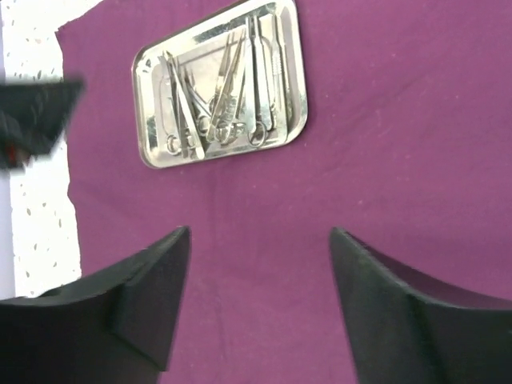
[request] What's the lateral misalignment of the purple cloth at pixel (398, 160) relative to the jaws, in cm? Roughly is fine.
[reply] 12cm to the right or so.
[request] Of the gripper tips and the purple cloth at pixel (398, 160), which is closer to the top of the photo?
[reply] The purple cloth at pixel (398, 160) is closer to the top edge than the gripper tips.
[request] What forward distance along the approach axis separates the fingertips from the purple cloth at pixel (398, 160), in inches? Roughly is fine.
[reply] About 5in.
